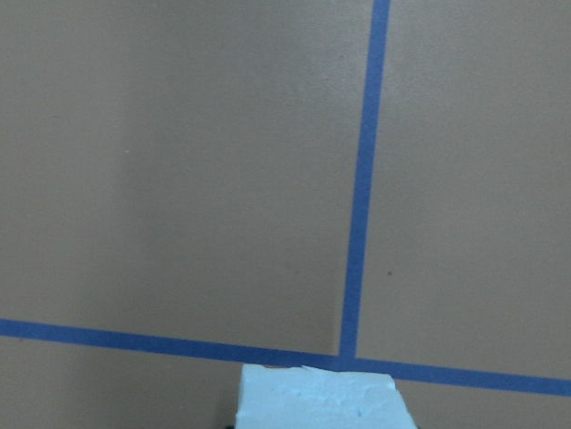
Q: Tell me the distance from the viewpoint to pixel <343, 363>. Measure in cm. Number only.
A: 26.5
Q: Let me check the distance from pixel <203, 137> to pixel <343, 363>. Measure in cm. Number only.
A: 16.7
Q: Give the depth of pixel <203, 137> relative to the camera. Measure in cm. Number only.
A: 26.8
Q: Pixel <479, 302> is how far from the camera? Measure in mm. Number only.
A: 265
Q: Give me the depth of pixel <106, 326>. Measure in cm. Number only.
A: 26.6
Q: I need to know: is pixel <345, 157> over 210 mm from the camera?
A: yes
